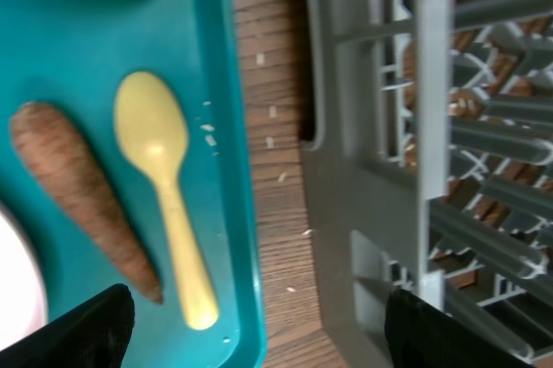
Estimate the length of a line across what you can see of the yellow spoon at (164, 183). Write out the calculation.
Actual size ≈ 15.7 cm
Endpoints: (137, 73), (201, 329)
Apparent size = sqrt((201 - 137)^2 + (329 - 73)^2) = 264 px
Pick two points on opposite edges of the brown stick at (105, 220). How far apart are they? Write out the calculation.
Actual size ≈ 12.0 cm
Endpoints: (21, 108), (161, 294)
Apparent size = sqrt((161 - 21)^2 + (294 - 108)^2) = 233 px
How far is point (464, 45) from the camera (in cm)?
18.2
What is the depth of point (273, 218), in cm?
21.3
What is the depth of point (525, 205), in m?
0.192
